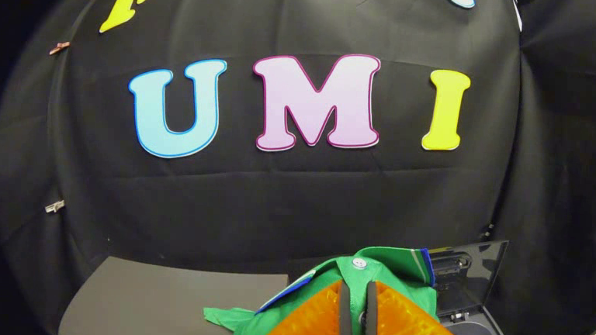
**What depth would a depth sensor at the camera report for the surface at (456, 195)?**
About 79.5 centimeters from the camera.

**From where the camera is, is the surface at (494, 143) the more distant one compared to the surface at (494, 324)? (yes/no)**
yes

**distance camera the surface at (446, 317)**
Its depth is about 39.2 centimeters.

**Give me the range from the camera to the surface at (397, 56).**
Roughly 68.5 centimeters from the viewpoint.

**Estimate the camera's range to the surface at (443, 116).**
Approximately 73.0 centimeters.

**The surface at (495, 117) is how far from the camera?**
The camera is 72.5 centimeters from the surface at (495, 117).

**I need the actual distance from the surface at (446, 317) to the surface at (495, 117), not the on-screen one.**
That's roughly 81.7 centimeters.

